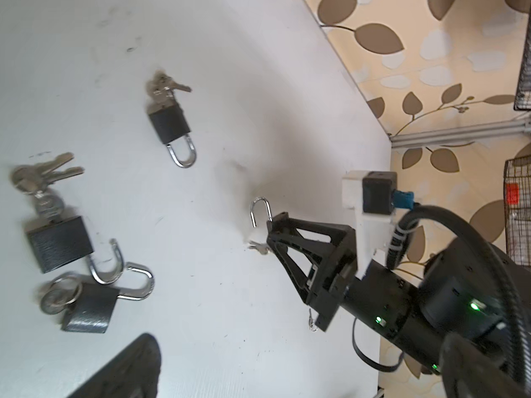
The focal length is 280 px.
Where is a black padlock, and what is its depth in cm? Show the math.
Location: (60, 240)
Edges: (52, 222), (68, 262)
Size in the image = √((68 - 52)² + (262 - 222)²) = 43 px
Actual size ≈ 2.9 cm
Depth = focal length · actual size / size in the image = 280 · 2.9 / 43 = 18.9 cm
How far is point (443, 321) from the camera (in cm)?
22.7
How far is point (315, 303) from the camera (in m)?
0.27
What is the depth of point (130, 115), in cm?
25.1
